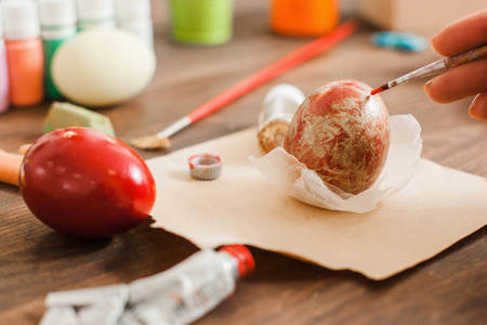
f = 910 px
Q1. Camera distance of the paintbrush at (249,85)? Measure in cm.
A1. 57.7 cm

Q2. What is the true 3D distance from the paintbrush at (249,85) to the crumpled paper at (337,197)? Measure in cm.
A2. 18.9 cm

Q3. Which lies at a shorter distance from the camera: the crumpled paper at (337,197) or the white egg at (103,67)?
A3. the crumpled paper

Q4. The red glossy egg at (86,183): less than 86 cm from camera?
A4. yes

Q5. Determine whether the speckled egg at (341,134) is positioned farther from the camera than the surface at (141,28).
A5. no

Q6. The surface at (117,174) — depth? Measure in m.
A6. 0.370 m

